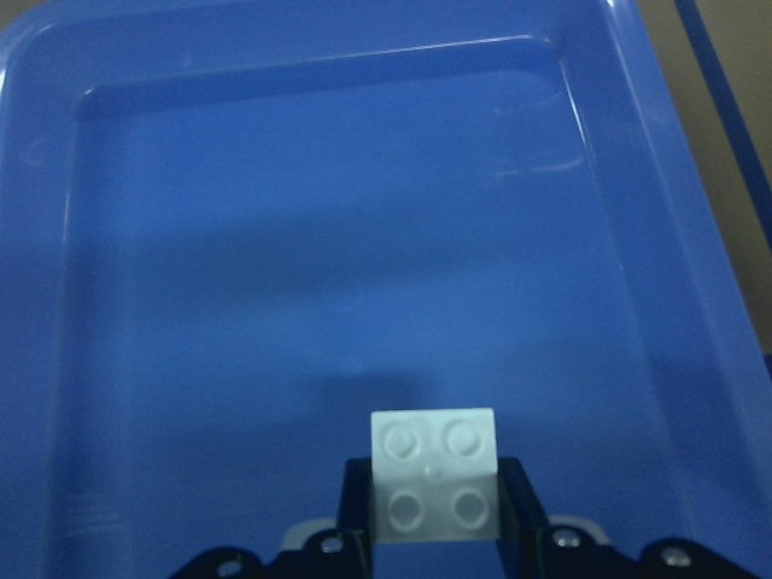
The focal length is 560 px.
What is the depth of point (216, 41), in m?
0.238
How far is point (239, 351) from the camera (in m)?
0.207
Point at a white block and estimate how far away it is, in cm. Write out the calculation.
Position in the image: (436, 463)
Opposite edges: (373, 477), (496, 473)
Apparent span = √((496 - 373)² + (477 - 473)²) = 123 px
True span ≈ 3.1 cm
Depth = focal length × true span / apparent span = 560 × 3.1 / 123 = 14.1 cm
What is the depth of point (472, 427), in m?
0.143
